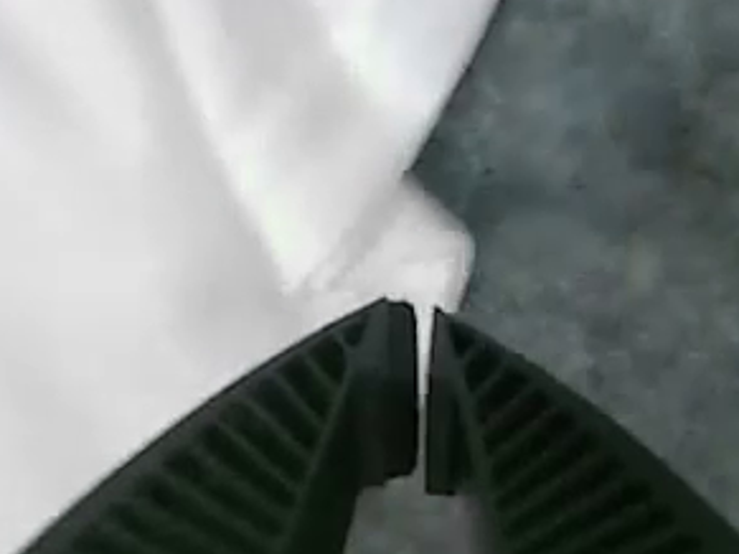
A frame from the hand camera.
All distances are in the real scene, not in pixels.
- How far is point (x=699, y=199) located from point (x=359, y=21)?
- 6.1 cm
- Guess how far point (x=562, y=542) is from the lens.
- 9.6 cm
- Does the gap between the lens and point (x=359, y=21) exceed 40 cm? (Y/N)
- N
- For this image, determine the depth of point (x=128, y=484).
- 10.4 cm
